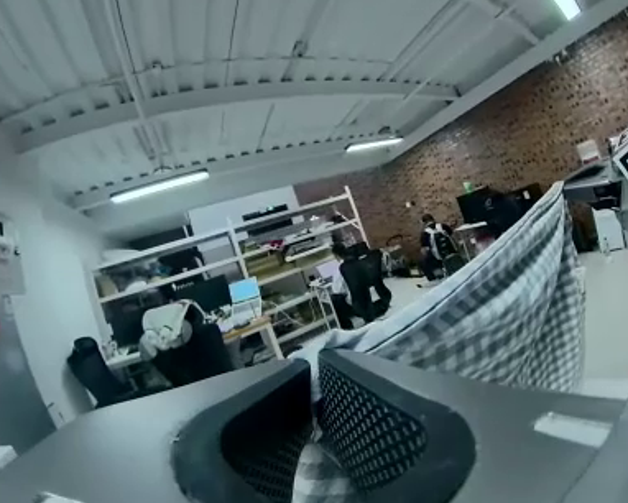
**Question:** Distance from pixel (109, 153) to pixel (245, 66) in m?
**Answer:** 1.76

**Question:** Pixel (109, 153) — depth in m?
**Answer:** 2.05

**Question:** is pixel (127, 175) further away than 6.5m from cam
**Answer:** No.

**Question:** If you measured straight from pixel (518, 153) to pixel (362, 160) with a ruler, what would you get in m?
**Answer:** 2.75

**Question:** From the camera, how far is pixel (245, 66) in m?
**Answer:** 1.70

**Question:** distance camera pixel (518, 153)
(in m)
**Answer:** 2.77

